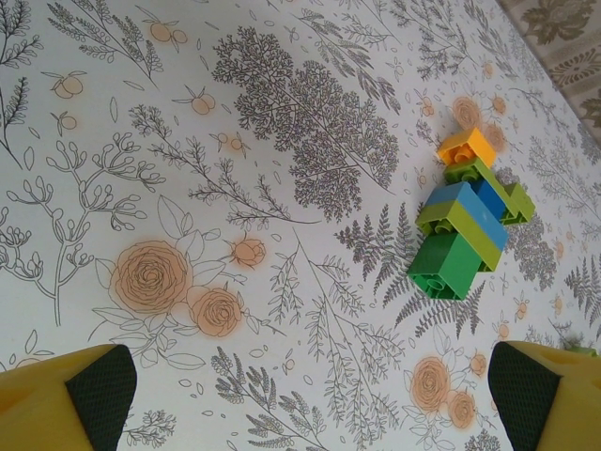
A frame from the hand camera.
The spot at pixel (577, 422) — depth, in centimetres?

6.5

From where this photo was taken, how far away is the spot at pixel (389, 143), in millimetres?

289

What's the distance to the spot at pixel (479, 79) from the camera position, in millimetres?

358

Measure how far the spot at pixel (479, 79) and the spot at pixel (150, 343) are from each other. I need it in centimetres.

36.7

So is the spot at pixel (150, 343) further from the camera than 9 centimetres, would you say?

yes

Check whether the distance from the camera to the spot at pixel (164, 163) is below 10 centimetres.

no

